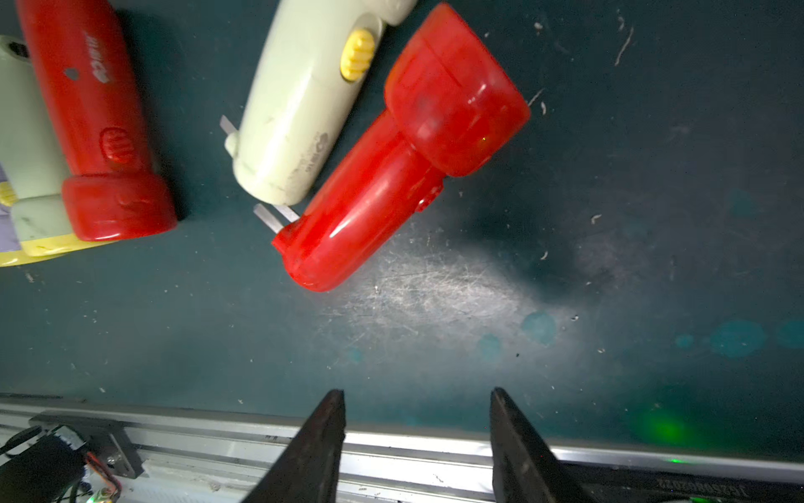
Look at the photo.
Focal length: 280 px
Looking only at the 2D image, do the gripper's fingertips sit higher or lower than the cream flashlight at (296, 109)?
In the 2D image, the gripper's fingertips appear lower than the cream flashlight at (296, 109).
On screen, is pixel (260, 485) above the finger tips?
No.
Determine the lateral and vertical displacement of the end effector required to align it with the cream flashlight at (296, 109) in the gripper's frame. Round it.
Move 5 cm to the left and 8 cm up.
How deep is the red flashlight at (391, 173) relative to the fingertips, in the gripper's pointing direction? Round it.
The red flashlight at (391, 173) is 5 cm ahead.
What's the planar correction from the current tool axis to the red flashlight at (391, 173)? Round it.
The alignment correction needed for the red flashlight at (391, 173) in the gripper's own frame is 1 cm to the left and 6 cm up.
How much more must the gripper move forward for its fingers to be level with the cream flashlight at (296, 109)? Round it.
6 cm more.
